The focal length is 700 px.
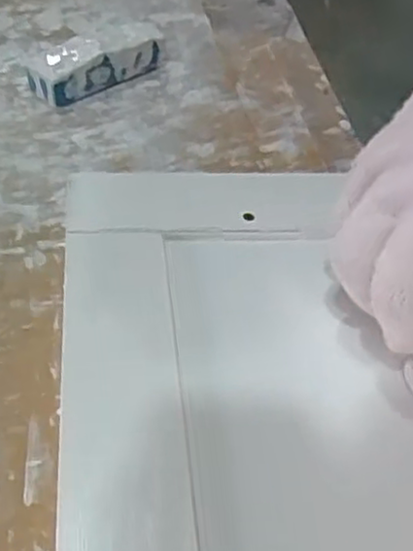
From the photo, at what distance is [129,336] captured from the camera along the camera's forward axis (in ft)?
0.789

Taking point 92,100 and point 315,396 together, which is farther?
point 92,100

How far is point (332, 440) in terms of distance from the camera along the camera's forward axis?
223 mm

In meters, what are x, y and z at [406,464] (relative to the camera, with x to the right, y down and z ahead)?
(0.060, 0.057, 0.220)

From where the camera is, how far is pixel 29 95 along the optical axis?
363 millimetres

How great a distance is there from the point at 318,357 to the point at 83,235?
0.326 feet

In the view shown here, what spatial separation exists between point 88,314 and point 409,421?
0.112m

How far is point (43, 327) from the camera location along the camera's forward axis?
0.254m

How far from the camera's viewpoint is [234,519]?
0.202 metres

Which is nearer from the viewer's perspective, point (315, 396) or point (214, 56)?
point (315, 396)

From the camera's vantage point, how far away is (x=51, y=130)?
34.3 centimetres

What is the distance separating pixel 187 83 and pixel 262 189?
4.22 inches

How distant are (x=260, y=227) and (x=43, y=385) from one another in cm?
10.8

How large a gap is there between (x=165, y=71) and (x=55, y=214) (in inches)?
5.13

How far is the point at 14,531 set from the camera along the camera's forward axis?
200 mm

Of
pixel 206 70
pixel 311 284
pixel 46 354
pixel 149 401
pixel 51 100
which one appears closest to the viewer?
pixel 149 401

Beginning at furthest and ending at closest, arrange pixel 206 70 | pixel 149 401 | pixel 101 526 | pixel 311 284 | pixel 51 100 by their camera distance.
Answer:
pixel 206 70 → pixel 51 100 → pixel 311 284 → pixel 149 401 → pixel 101 526

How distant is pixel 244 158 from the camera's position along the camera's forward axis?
33.6cm

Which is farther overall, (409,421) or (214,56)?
(214,56)

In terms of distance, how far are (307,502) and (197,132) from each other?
199 mm

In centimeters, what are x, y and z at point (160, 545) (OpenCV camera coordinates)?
(-1.3, 7.5, 19.2)

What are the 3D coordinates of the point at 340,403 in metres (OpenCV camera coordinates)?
(0.043, 0.042, 0.233)

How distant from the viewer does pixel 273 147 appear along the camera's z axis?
34.5 centimetres
